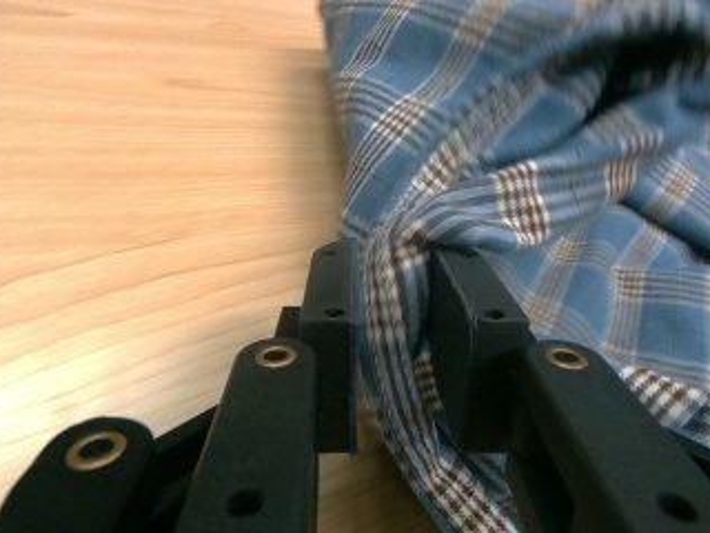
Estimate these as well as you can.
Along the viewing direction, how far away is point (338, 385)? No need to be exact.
0.08 m
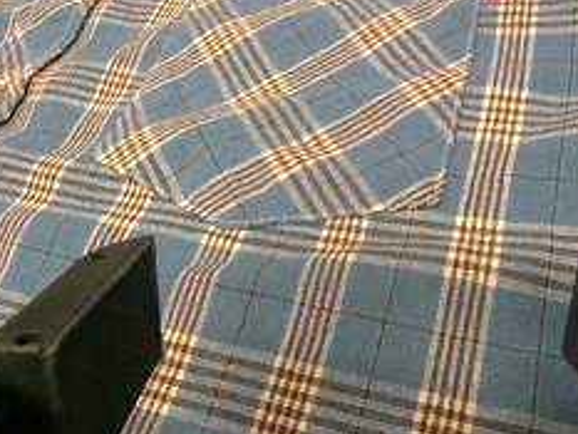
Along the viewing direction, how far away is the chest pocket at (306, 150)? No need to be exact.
0.16 m
